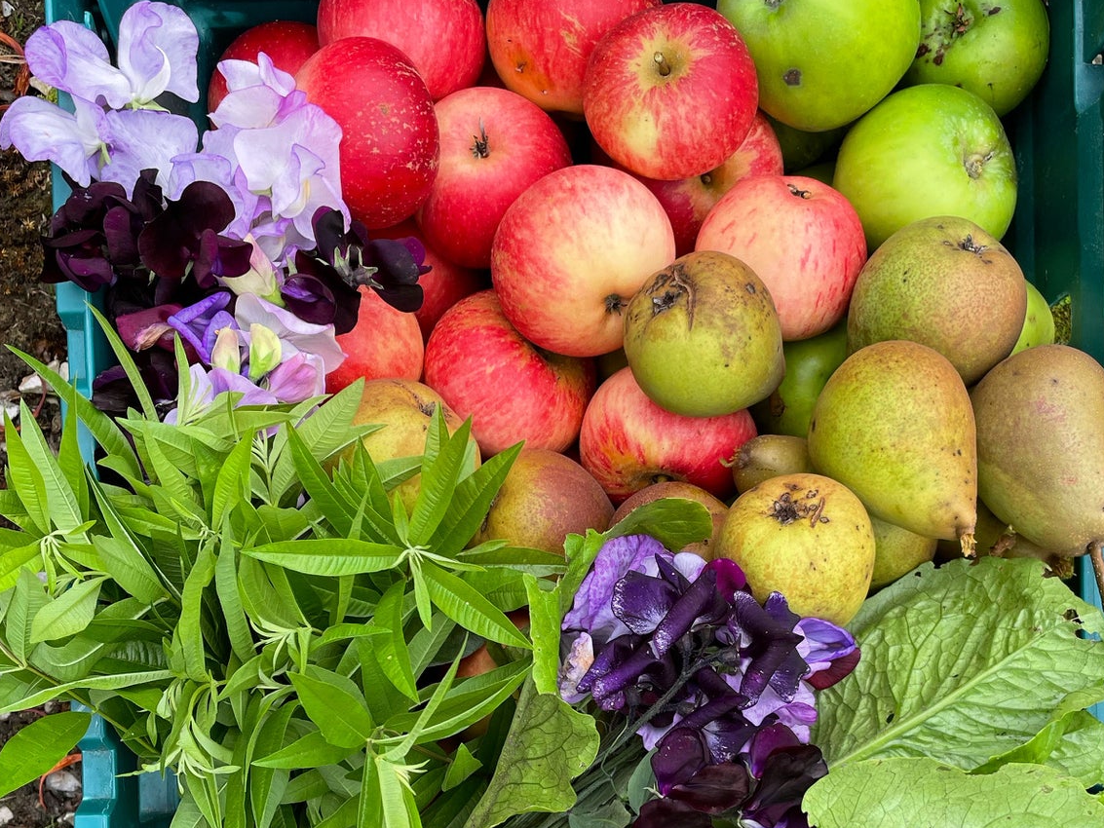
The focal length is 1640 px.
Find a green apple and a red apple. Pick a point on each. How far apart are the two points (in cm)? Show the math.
Green apple: at (821, 19), depth ≈ 61.3 cm
Red apple: at (579, 257), depth ≈ 59.0 cm
Difference in the image plane ≈ 13.0 cm
Depth difference = 61.3 − 59.0 = 2.3 cm
Straight-line distance = √(difference in the image plane² + depth difference²) = √(13.0² + 2.3²) = 13.2 cm
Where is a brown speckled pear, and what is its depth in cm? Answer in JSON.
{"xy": [1055, 452], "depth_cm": 57.4}
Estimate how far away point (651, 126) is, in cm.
59.7
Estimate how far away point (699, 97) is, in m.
0.591
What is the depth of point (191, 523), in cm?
49.0
